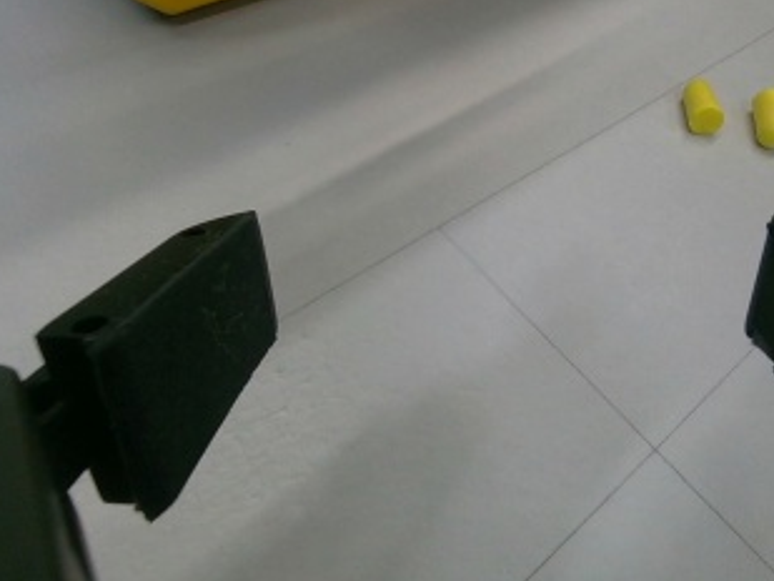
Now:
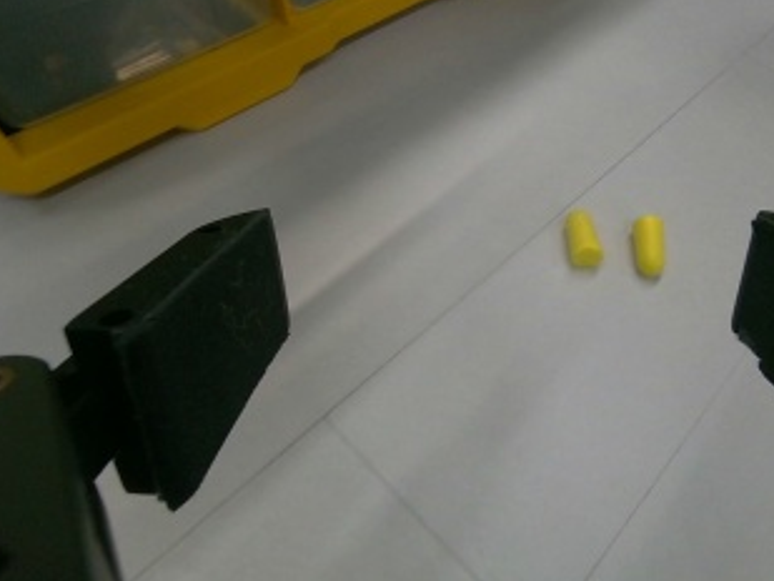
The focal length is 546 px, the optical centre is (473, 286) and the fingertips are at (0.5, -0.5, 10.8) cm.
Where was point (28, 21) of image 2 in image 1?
out of view
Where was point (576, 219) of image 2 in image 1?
[696, 85]
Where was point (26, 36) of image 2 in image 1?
out of view
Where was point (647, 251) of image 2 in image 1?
[770, 121]
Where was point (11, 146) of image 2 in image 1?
out of view
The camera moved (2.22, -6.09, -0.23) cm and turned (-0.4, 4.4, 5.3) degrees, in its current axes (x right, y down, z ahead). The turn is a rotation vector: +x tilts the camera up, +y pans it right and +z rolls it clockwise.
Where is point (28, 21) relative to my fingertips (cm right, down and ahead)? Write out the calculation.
Same point in image 1: out of view, so can't triangulate
Estimated depth ≈ 18.1 cm
Right of the camera ≈ -14.9 cm
Down from the camera ≈ -8.9 cm
From the fingertips = (right, down, depth) - fingertips = (-14.9, -8.9, 18.1) - (0.5, -0.5, 10.8) = (-15.4, -8.4, 7.3) cm
Would closing now pinch that exact spot? no
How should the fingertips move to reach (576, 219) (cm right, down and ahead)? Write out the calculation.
Same point in image 1: (696, 85)
Lens distortion: small
With the camera's turn undone = (696, 85) rotated by (0.4, -4.4, -5.3) degrees = (630, 69)
Parallax in y = 69 - 219 = -150 px
Pixels from centre = 69 - 286 = -217 px
Depth = (focal length * move down - pixels from centre * move ahead) / parallax = (546 * (-6.09) - (-217) * (-0.23)) / (-150) = (-3325.14 - 49.91) / (-150) = -3375.05 / (-150) = 22.5 cm
Right of the camera = (x - centre x) * depth / focal length = (576 - 473) * 22.5 / 546 = 4.2 cm
Down from the camera = (y - centre y) * depth / focal length = (219 - 286) * 22.5 / 546 = -2.8 cm
From the fingertips = (right, down, depth) - fingertips = (4.2, -2.8, 22.5) - (0.5, -0.5, 10.8) = (3.7, -2.3, 11.7) cm
Would closing now pinch that exact spot? no
